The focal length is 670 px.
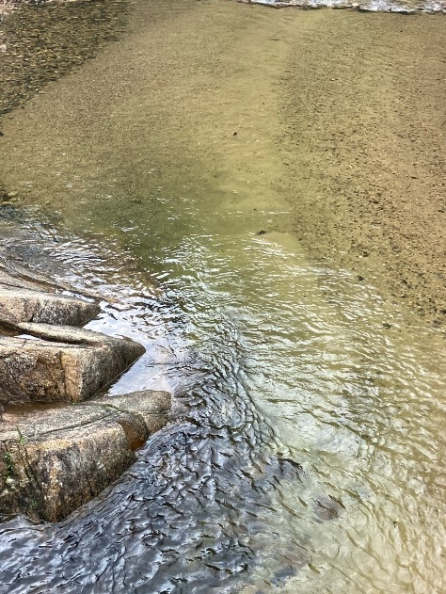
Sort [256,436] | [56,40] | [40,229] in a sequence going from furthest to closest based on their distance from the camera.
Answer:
[56,40] > [40,229] > [256,436]

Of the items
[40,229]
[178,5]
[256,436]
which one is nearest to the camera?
[256,436]

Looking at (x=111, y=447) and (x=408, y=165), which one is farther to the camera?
(x=408, y=165)

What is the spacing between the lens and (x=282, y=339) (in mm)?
7073

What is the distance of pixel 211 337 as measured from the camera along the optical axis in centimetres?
702

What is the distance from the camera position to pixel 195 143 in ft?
35.5

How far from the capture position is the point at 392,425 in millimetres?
6133

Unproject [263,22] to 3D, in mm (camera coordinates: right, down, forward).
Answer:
(975, -6664, 16624)

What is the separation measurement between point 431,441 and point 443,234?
373cm

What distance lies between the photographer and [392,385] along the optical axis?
21.6 feet

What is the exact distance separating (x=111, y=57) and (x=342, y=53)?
5.00 m

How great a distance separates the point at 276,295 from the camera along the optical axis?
7.70 m

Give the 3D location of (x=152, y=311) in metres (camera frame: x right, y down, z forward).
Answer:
(-0.77, 0.16, 7.30)

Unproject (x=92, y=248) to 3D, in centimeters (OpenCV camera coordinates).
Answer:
(-160, -60, 822)

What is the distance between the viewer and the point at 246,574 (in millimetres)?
4712

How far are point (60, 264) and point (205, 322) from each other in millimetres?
1926

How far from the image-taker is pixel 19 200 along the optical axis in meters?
8.98

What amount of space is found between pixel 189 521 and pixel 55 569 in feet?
3.44

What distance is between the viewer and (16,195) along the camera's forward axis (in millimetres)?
9076

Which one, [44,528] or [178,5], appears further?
[178,5]

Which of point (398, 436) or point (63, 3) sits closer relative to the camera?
point (398, 436)

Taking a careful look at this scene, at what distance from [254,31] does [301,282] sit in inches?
395

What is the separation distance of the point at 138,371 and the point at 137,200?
3.46 meters
